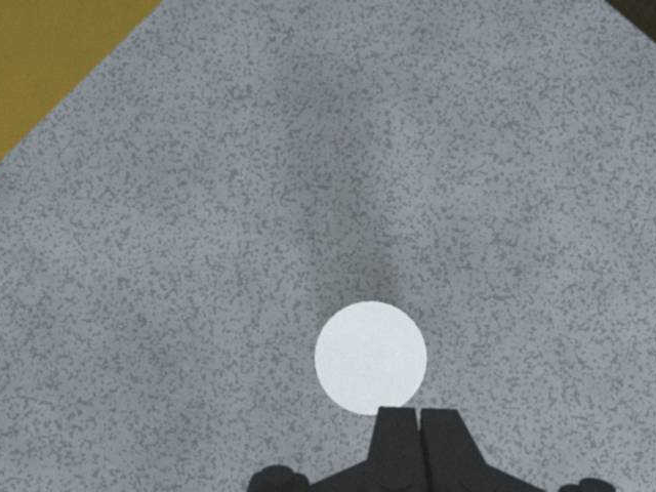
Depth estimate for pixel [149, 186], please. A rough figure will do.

~30cm.

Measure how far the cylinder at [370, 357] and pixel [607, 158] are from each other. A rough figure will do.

~16cm.

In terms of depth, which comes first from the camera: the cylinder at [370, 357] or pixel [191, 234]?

The cylinder at [370, 357].

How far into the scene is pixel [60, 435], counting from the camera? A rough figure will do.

~28cm.

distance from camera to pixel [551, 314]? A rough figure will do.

~28cm.

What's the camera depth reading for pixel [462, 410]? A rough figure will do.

~28cm.

